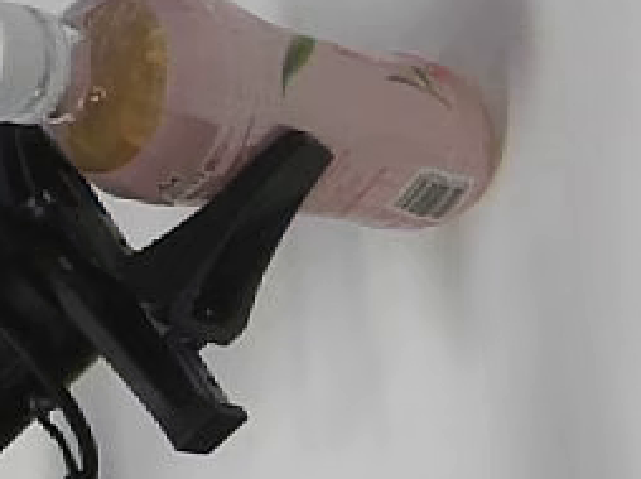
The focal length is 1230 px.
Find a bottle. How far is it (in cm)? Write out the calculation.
Position in the image: (268, 102)
Edge pixels: (185, 204), (247, 10)
Apparent size = sqrt((247 - 185)**2 + (204 - 10)**2) = 204 px
Actual size ~ 6.1 cm
Depth = focal length * actual size / apparent size = 1230 * 6.1 / 204 = 36.8 cm
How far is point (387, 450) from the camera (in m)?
0.52
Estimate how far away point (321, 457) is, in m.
0.55
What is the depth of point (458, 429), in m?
0.49
